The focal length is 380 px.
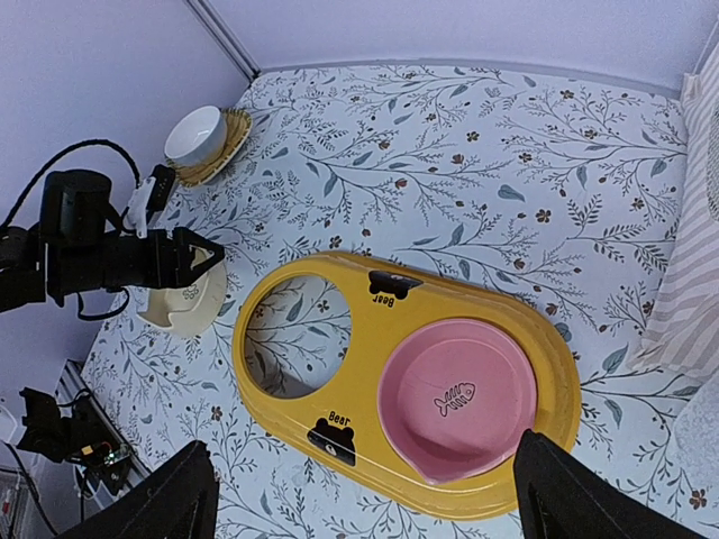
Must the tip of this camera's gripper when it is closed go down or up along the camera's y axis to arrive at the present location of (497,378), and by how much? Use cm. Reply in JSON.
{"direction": "down", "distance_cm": 4.1}

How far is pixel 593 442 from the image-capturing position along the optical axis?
0.841ft

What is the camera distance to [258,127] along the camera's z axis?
629 mm

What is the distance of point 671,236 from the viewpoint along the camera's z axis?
0.294 meters

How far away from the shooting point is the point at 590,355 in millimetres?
289

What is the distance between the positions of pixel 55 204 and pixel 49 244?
44mm

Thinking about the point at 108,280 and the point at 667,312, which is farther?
the point at 108,280

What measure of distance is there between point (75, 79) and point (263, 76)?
0.382m

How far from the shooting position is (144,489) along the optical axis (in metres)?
0.063

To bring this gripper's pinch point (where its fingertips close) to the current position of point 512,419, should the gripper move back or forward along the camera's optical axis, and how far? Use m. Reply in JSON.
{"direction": "forward", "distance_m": 0.184}

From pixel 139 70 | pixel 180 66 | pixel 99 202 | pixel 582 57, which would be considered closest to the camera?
pixel 99 202

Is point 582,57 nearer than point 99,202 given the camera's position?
No

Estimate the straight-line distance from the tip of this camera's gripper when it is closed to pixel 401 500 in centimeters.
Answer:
25.3

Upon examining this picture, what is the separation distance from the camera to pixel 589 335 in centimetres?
29.7

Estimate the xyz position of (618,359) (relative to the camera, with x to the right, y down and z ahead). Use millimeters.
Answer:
(224, 81, 276)

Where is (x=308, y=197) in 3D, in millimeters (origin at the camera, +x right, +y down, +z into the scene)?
(-70, -93, 500)

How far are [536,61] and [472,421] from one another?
0.478 metres

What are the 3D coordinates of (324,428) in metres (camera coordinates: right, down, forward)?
(-0.032, 0.140, 0.312)

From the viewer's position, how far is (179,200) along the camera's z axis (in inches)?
24.87

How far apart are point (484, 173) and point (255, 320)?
0.318 meters

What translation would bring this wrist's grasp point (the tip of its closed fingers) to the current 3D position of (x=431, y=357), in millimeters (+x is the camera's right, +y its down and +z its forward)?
(60, 26, 229)

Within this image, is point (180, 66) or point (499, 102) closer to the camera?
point (499, 102)

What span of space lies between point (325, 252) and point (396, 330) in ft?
0.516

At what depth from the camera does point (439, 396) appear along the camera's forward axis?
1.015ft

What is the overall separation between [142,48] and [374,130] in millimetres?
490

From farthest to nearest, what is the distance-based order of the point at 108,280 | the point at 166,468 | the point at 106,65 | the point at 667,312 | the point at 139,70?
1. the point at 139,70
2. the point at 106,65
3. the point at 108,280
4. the point at 667,312
5. the point at 166,468

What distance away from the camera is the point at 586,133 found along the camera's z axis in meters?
0.379
